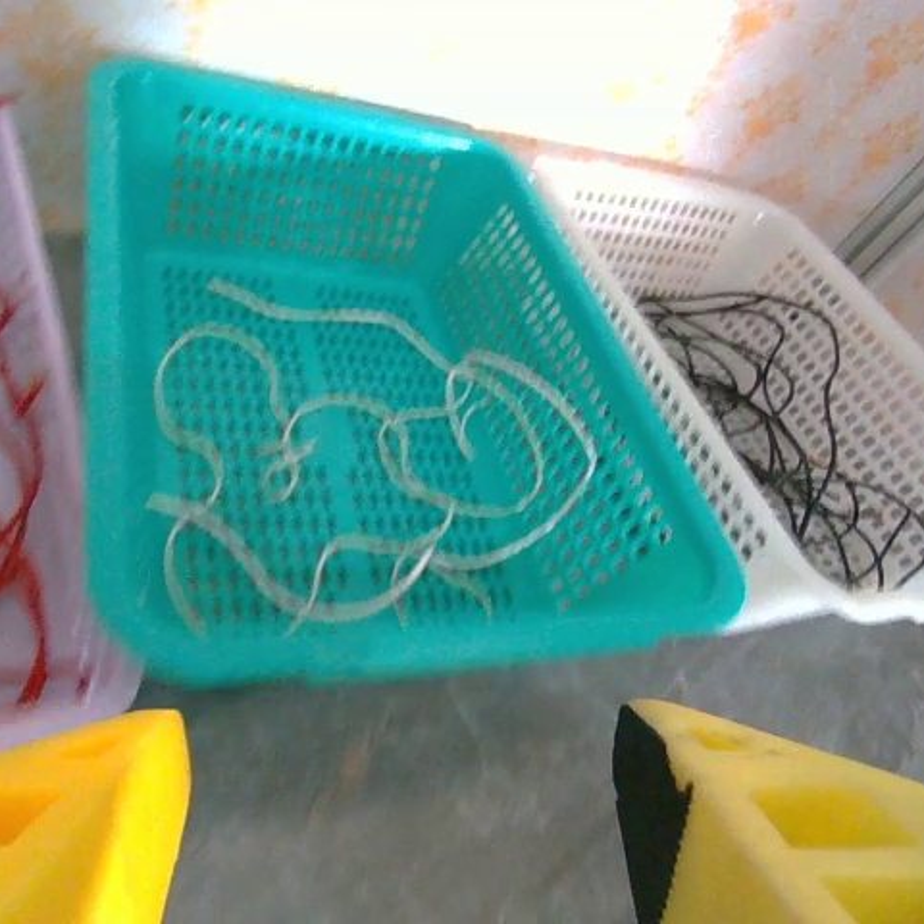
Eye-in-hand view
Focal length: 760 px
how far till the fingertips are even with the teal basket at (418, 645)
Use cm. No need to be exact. 13
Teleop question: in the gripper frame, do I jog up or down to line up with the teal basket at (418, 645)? down
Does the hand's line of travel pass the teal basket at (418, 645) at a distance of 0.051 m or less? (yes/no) No
